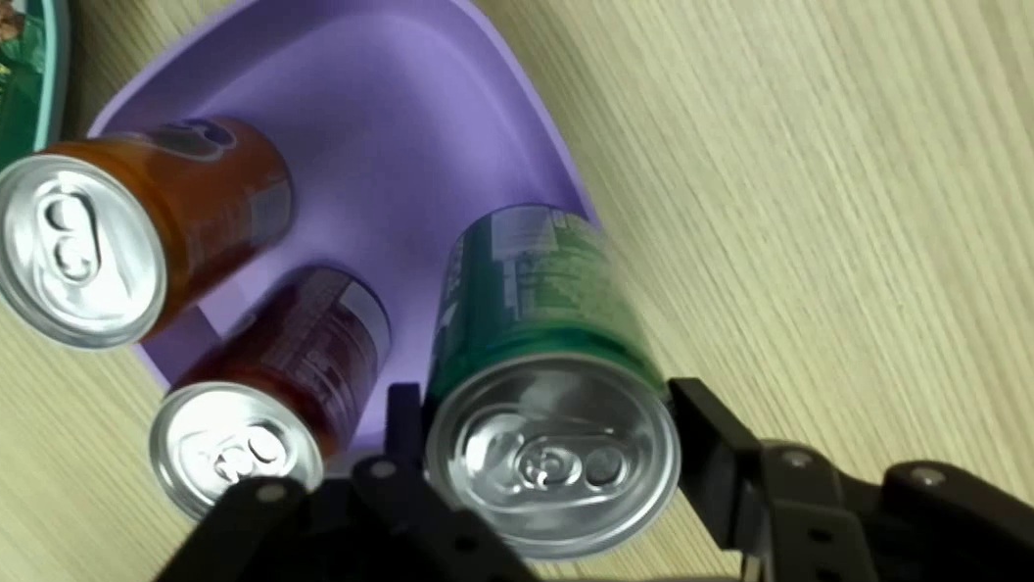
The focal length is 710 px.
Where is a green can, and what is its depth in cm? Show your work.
Position in the image: (553, 454)
Opposite edges: (428, 409), (650, 357)
Span in the image = √((650 − 428)² + (409 − 357)²) = 228 px
Physical span ≈ 4.7 cm
Depth = focal length × physical span ÷ span in the image = 710 × 4.7 ÷ 228 = 14.6 cm
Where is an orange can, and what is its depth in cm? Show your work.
Position in the image: (131, 214)
Opposite edges: (122, 134), (156, 332)
Span in the image = √((156 − 122)² + (332 − 134)²) = 201 px
Physical span ≈ 5.6 cm
Depth = focal length × physical span ÷ span in the image = 710 × 5.6 ÷ 201 = 19.8 cm
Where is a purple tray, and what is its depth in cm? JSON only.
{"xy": [380, 84], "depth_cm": 26.4}
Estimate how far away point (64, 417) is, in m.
0.348
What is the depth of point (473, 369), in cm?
14.3
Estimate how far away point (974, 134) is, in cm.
24.5
